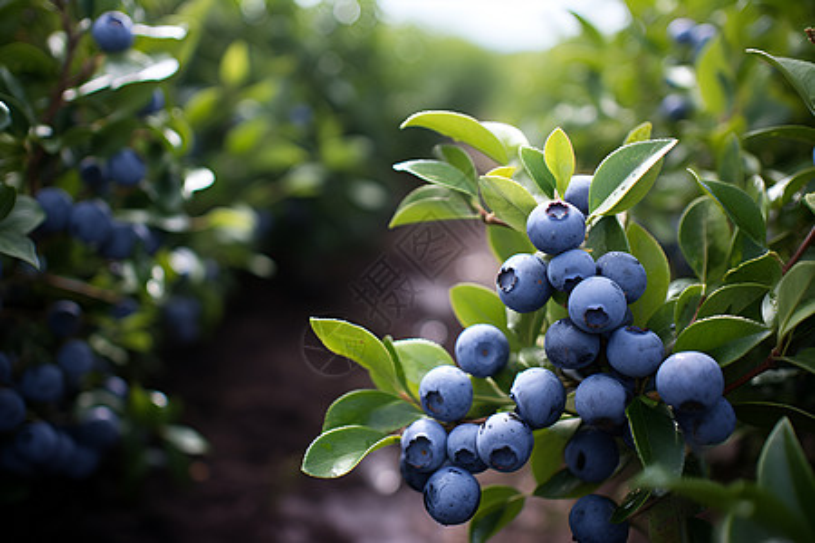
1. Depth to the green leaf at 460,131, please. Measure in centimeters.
Close to 24.0 centimeters.
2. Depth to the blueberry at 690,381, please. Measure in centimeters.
Close to 19.9 centimeters.
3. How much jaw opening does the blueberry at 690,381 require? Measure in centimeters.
Around 1.5 centimeters across.
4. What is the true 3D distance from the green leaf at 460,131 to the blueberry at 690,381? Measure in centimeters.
Close to 9.0 centimeters.
